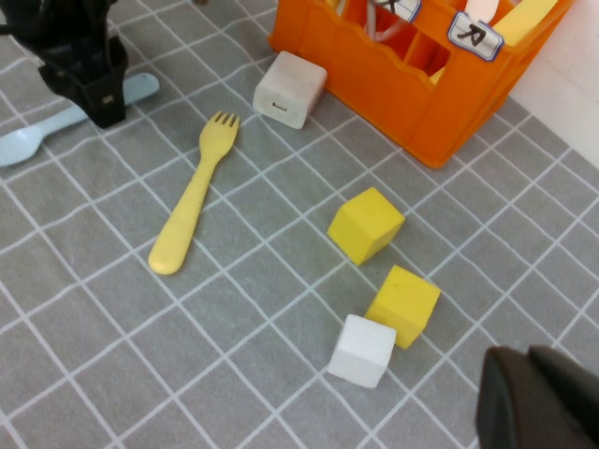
Input: Does the yellow cube at (367, 222) sit sideways between the yellow handle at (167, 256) and the image's left edge?
Output: no
Input: Mirror the photo across its vertical centre line. From the yellow cube at (367, 222), which way is the yellow handle now, left or right?
Output: right
